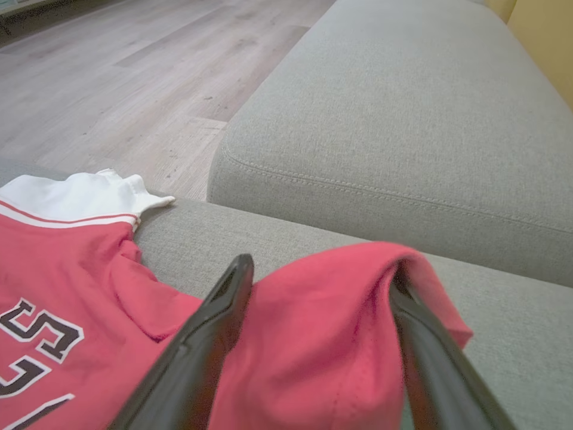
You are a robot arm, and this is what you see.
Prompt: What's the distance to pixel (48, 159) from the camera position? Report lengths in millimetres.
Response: 968 millimetres

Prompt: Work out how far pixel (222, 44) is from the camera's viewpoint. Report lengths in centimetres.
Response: 165.1 centimetres

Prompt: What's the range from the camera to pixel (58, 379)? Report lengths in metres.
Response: 0.155 metres

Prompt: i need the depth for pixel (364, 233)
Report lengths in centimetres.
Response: 35.7 centimetres

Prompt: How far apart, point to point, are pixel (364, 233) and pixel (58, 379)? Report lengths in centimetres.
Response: 30.5 centimetres

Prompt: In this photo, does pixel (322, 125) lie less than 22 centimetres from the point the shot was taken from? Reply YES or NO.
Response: NO

